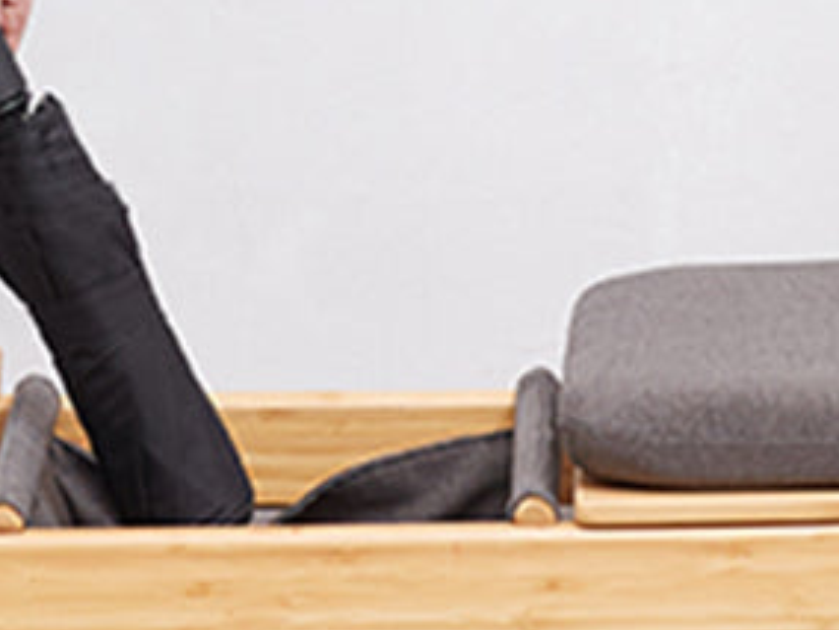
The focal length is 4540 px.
**Question:** distance camera the black folded umbrella
(Unit: cm) Number only.
**Answer:** 223

**Question:** Does the black folded umbrella measure wider than 4 cm across?
**Answer:** Yes

